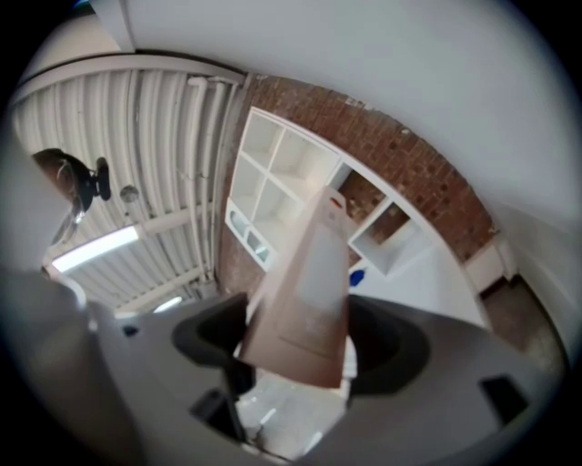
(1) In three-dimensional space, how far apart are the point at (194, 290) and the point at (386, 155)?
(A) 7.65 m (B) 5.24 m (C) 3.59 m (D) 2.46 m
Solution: B
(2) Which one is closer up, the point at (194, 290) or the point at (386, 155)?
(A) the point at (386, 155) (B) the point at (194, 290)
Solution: A
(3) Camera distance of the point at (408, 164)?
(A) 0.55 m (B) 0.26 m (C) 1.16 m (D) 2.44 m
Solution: A
